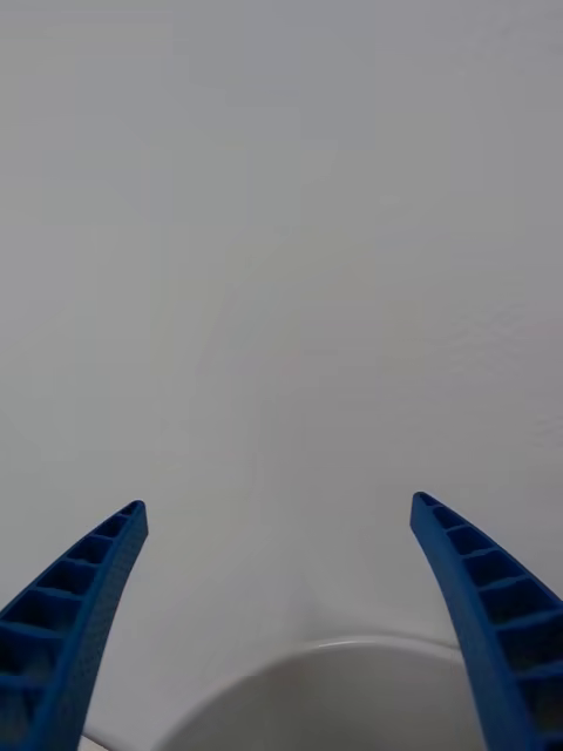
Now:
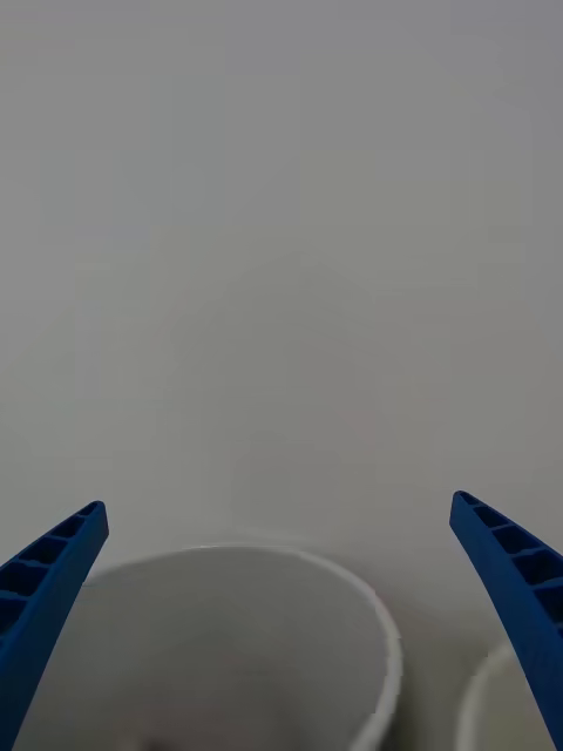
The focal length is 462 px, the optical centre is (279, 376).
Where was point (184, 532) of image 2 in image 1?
[295, 629]
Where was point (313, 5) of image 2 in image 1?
out of view
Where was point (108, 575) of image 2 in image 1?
[207, 715]
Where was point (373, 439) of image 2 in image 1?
out of view
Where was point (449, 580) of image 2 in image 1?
out of view
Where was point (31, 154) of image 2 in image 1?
out of view
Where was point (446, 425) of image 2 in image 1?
out of view
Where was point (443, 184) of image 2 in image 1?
out of view
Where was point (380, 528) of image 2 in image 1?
out of view
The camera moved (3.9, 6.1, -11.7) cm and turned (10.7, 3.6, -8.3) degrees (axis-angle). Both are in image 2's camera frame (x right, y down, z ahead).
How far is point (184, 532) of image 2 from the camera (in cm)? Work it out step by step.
Same point in image 1: (295, 629)
Lens distortion: small
Corrected for the turn = (295, 629) rotated by (-10.7, -3.6, 8.3) degrees = (218, 753)
Parallax in y = 753 - 532 = 221 px
Pixels from centre = 753 - 376 = 377 px
Depth = (focal length * move down - pixels from centre * move ahead) / parallax = (462 * 6.1 - 377 * (-11.7)) / 221 = (2818.2 - (-4410.9)) / 221 = 7229.1 / 221 = 32.7 cm
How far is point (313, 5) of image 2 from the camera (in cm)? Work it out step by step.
Same point in image 1: out of view, so can't triangulate
Depth by eye: about 27.7 cm
